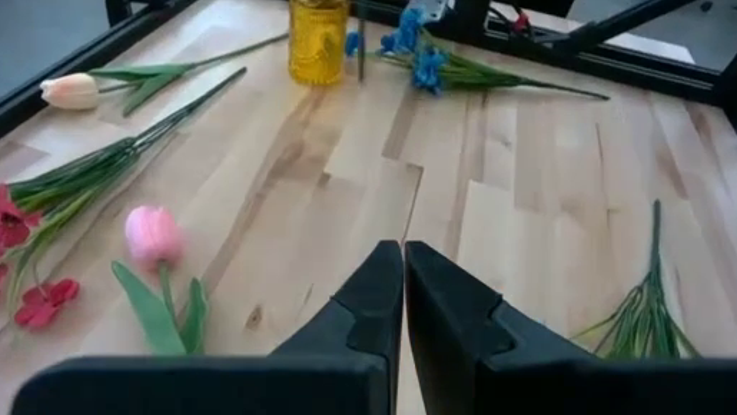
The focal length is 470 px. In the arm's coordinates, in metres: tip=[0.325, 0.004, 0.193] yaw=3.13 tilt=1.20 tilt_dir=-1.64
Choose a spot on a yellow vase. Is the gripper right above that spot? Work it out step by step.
Yellow vase: pixel (316, 39)
Going straight down, the gripper lands: below the image
Error right in the image ≈ -0.039 m
Error up in the image ≈ 0.394 m
Image right, in the arm's axes = (cos(yaw), sin(yaw)) = (cos(3.13), sin(3.13)) = (-1.000, 0.012)
Image up, in the arm's axes = (-sin(yaw), cos(yaw)) = (-0.012, -1.000)
Move = error right × image right + error up × image up = -0.039 × (-1.000, 0.012) + 0.394 × (-0.012, -1.000) = (0.034, -0.394) m
Target = tip + move = (0.325, 0.004) + (0.034, -0.394) = (0.359, -0.390) m
Distance to move = √(0.034² + (-0.394)²) = 0.395 m
Lined up (within 0.02 m)? 0.395 ≥ 0.02, so no
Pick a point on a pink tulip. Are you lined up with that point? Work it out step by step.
Pink tulip: pixel (156, 235)
Going straight down, the gripper lands: below the image
Error right in the image ≈ -0.127 m
Error up in the image ≈ 0.141 m
Image right, in the arm's axes = (cos(yaw), sin(yaw)) = (cos(3.13), sin(3.13)) = (-1.000, 0.012)
Image up, in the arm's axes = (-sin(yaw), cos(yaw)) = (-0.012, -1.000)
Move = error right × image right + error up × image up = -0.127 × (-1.000, 0.012) + 0.141 × (-0.012, -1.000) = (0.125, -0.143) m
Target = tip + move = (0.325, 0.004) + (0.125, -0.143) = (0.450, -0.139) m
Distance to move = √(0.125² + (-0.143)²) = 0.190 m
Lined up (within 0.02 m)? 0.190 ≥ 0.02, so no
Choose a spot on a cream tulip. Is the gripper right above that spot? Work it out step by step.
Cream tulip: pixel (70, 90)
Going straight down, the gripper lands: below the image
Error right in the image ≈ -0.253 m
Error up in the image ≈ 0.297 m
Image right, in the arm's axes = (cos(yaw), sin(yaw)) = (cos(3.13), sin(3.13)) = (-1.000, 0.012)
Image up, in the arm's axes = (-sin(yaw), cos(yaw)) = (-0.012, -1.000)
Move = error right × image right + error up × image up = -0.253 × (-1.000, 0.012) + 0.297 × (-0.012, -1.000) = (0.249, -0.300) m
Target = tip + move = (0.325, 0.004) + (0.249, -0.300) = (0.574, -0.296) m
Distance to move = √(0.249² + (-0.300)²) = 0.390 m
Lined up (within 0.02 m)? 0.390 ≥ 0.02, so no
